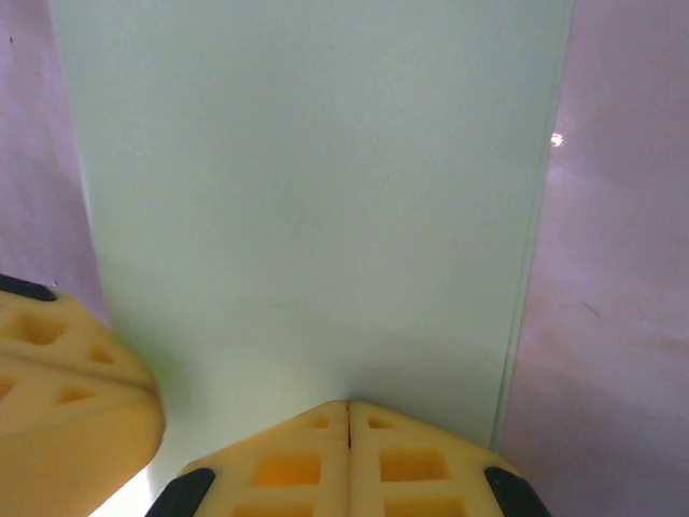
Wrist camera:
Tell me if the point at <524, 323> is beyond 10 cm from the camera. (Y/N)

N

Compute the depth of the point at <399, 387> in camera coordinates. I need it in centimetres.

~8.2 cm

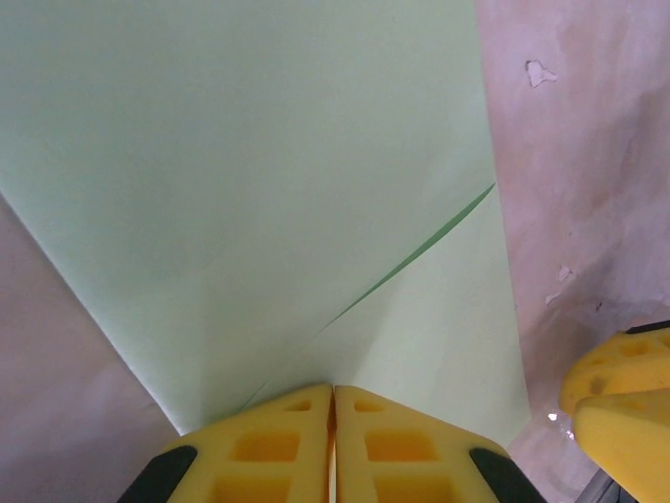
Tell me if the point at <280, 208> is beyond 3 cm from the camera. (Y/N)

Y

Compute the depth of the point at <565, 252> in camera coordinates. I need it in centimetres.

~14.6 cm

